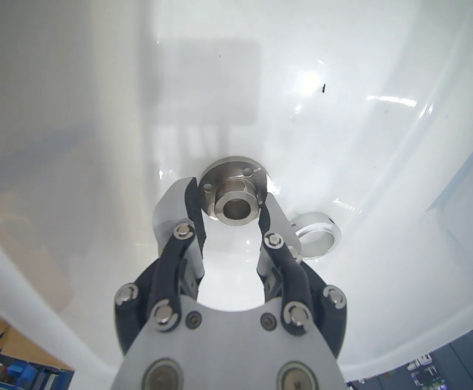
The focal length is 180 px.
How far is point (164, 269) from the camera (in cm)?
7.3
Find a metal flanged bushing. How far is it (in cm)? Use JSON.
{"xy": [232, 186], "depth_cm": 11.3}
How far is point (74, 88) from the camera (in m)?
0.081
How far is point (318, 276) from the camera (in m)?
0.080
